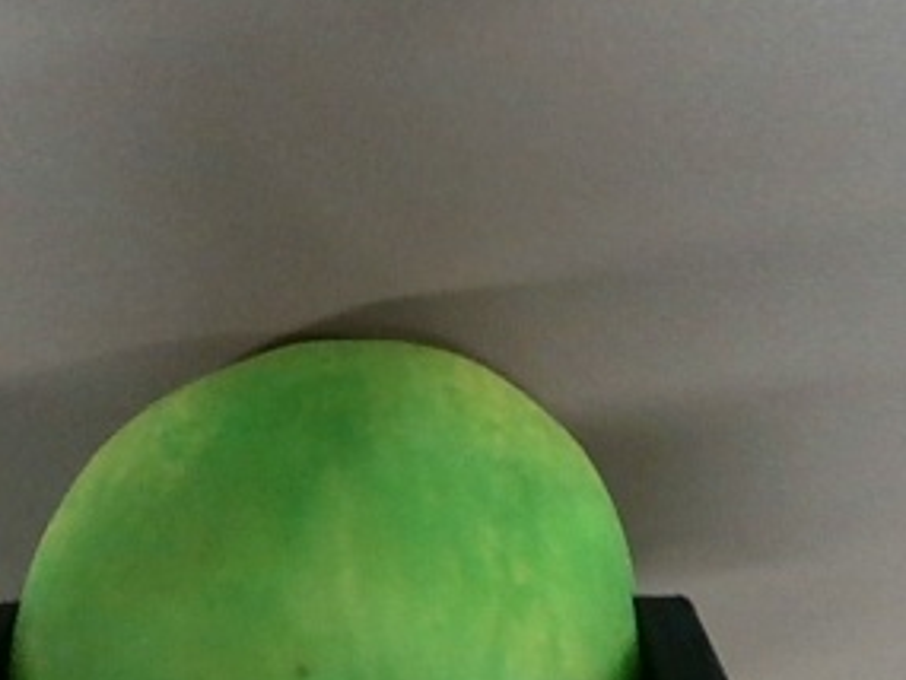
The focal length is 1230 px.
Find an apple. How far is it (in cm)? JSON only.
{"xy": [322, 672], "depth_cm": 12.0}
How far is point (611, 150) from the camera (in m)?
0.159
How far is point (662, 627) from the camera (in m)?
0.140
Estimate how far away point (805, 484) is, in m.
0.182
